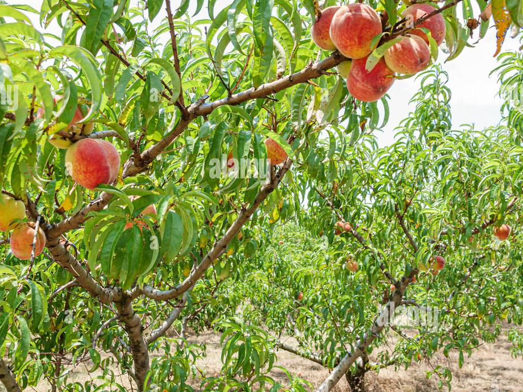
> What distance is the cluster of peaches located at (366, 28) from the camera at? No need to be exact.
702mm
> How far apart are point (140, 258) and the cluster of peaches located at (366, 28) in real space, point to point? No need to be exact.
435mm
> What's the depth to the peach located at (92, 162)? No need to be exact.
828mm
